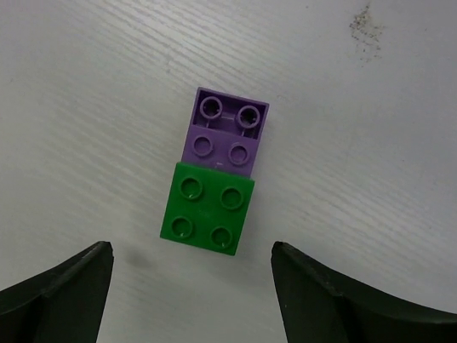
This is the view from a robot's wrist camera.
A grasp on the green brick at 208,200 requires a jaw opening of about 3.1 cm.
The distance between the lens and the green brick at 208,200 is 12.9 cm.
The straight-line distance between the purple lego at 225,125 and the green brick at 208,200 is 3.7 cm.
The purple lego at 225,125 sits 14.5 cm from the camera.
